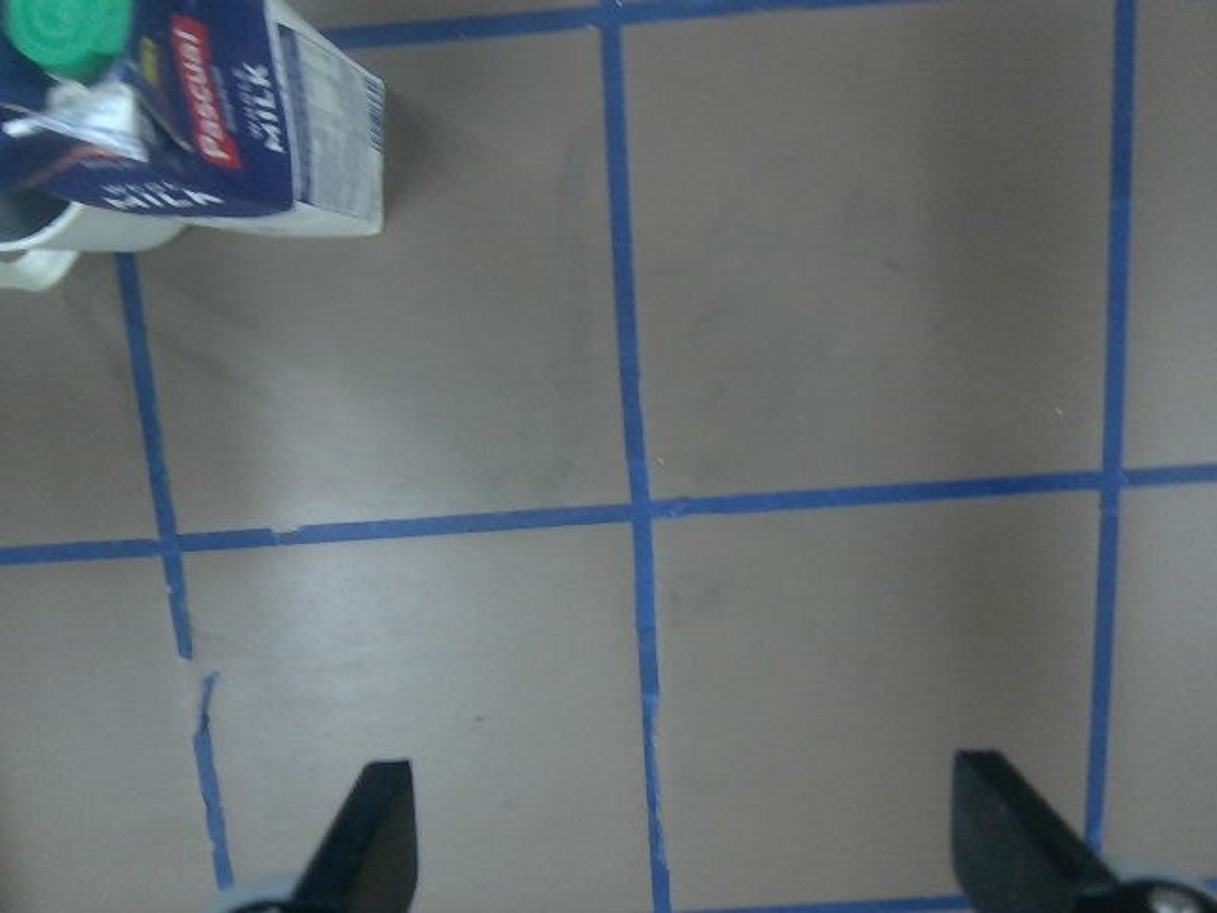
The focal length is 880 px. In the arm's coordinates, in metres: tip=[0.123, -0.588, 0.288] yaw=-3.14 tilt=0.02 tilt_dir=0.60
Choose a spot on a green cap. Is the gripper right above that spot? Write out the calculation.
Green cap: pixel (73, 38)
Where the gripper would land: (647, 499)
Error right in the image ≈ -0.151 m
Error up in the image ≈ 0.160 m
Image right, in the arm's axes = (cos(yaw), sin(yaw)) = (cos(-3.14), sin(-3.14)) = (-1.000, -0.002)
Image up, in the arm's axes = (-sin(yaw), cos(yaw)) = (0.002, -1.000)
Move = error right × image right + error up × image up = -0.151 × (-1.000, -0.002) + 0.160 × (0.002, -1.000) = (0.151, -0.160) m
Goal = tip + move = (0.123, -0.588) + (0.151, -0.160) = (0.274, -0.748) m
Length of the move = √(0.151² + (-0.160)²) = 0.220 m
Lined up (within 0.02 m)? 0.220 ≥ 0.02, so no
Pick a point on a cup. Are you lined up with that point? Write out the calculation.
Cup: pixel (57, 238)
Where the gripper would land: (647, 499)
Error right in the image ≈ -0.230 m
Error up in the image ≈ 0.124 m
Image right, in the arm's axes = (cos(yaw), sin(yaw)) = (cos(-3.14), sin(-3.14)) = (-1.000, -0.002)
Image up, in the arm's axes = (-sin(yaw), cos(yaw)) = (0.002, -1.000)
Move = error right × image right + error up × image up = -0.230 × (-1.000, -0.002) + 0.124 × (0.002, -1.000) = (0.230, -0.124) m
Goal = tip + move = (0.123, -0.588) + (0.230, -0.124) = (0.353, -0.712) m
Length of the move = √(0.230² + (-0.124)²) = 0.261 m
Lined up (within 0.02 m)? 0.261 ≥ 0.02, so no
